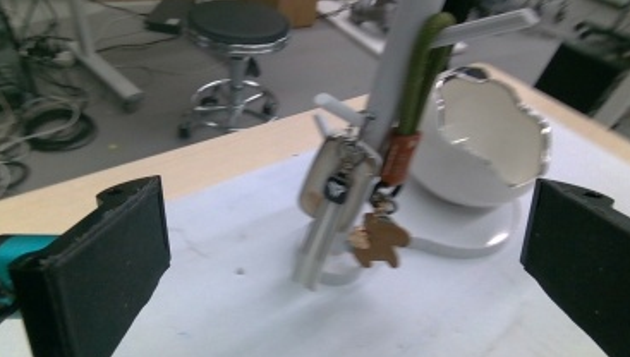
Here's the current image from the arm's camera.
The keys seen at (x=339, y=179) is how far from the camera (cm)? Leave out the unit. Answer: 22.2
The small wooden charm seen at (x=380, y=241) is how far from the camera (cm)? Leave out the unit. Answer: 26.2
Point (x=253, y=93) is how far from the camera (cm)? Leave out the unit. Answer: 146.9
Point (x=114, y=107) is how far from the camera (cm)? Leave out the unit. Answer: 138.0
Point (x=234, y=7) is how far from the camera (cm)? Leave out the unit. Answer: 114.1
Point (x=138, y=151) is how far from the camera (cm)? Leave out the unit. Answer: 123.6
